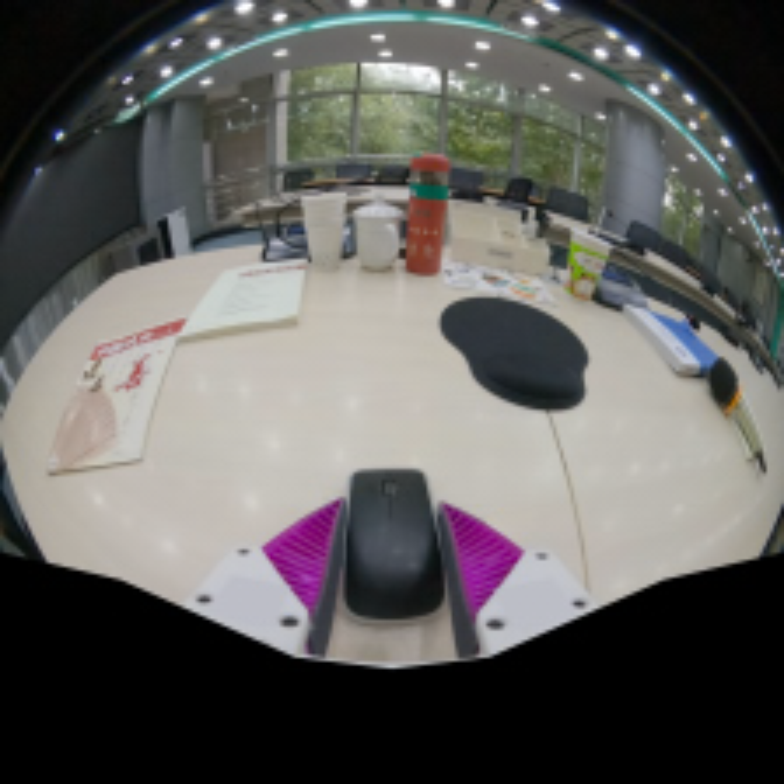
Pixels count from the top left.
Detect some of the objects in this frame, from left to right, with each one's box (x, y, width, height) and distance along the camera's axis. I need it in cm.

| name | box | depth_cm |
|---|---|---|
| white paper booklet | [182, 262, 126, 78] | 42.3 |
| black office chair | [284, 168, 31, 24] | 359.5 |
| white paper cup | [301, 192, 45, 78] | 44.6 |
| black office chair | [336, 164, 35, 18] | 346.9 |
| black office chair | [374, 164, 36, 22] | 232.9 |
| red thermos bottle | [406, 154, 46, 122] | 39.6 |
| black mouse pad | [441, 298, 147, 112] | 33.2 |
| white paper booklet | [441, 262, 115, 42] | 51.4 |
| black office chair | [546, 186, 42, 38] | 235.7 |

